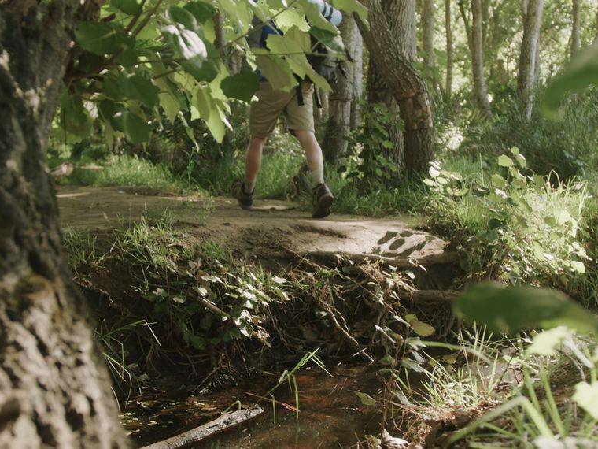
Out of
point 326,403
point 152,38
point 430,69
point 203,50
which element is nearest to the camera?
point 203,50

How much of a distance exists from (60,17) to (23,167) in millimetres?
494

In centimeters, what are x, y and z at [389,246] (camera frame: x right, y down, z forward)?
(64, 15, 435)

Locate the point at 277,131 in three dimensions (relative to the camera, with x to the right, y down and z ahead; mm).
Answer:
(-422, -1847, 12443)

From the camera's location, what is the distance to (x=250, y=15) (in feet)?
6.06

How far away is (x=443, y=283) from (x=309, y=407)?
1602mm

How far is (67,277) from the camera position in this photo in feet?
3.77

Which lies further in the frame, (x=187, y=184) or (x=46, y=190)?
(x=187, y=184)

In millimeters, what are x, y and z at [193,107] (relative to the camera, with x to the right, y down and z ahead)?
(-366, -406, 2200)

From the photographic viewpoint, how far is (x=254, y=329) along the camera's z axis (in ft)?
11.7

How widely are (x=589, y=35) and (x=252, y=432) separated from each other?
26426mm

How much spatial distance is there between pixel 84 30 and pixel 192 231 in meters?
2.48

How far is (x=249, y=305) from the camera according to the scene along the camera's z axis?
11.3ft

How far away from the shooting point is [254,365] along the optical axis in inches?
142

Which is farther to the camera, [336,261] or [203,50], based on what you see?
[336,261]

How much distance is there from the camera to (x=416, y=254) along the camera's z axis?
169 inches

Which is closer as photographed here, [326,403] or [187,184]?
[326,403]

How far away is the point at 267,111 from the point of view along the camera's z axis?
4983 millimetres

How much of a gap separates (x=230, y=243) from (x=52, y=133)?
1784 mm

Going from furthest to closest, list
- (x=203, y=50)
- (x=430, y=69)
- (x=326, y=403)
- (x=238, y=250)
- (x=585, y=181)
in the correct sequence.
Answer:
(x=430, y=69)
(x=585, y=181)
(x=238, y=250)
(x=326, y=403)
(x=203, y=50)

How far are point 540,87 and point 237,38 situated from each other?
8.80m

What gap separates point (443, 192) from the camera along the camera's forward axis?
16.4 ft

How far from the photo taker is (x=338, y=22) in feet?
14.7
